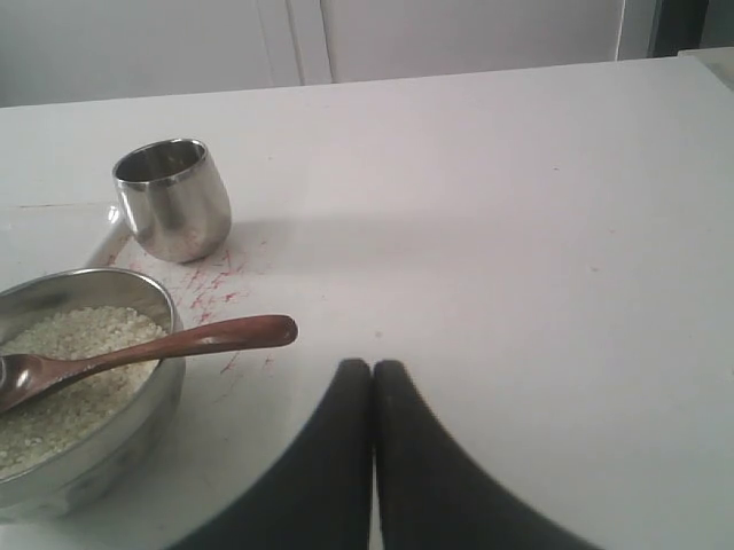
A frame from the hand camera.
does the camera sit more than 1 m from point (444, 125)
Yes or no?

no

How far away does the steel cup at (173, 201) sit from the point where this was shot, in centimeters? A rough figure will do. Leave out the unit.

41

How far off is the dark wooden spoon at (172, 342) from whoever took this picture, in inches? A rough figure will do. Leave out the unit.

10

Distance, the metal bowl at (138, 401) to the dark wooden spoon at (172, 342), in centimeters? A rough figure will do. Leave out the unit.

3

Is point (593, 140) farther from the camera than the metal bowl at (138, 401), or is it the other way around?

point (593, 140)

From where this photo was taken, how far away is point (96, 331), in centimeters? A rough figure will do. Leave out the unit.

32

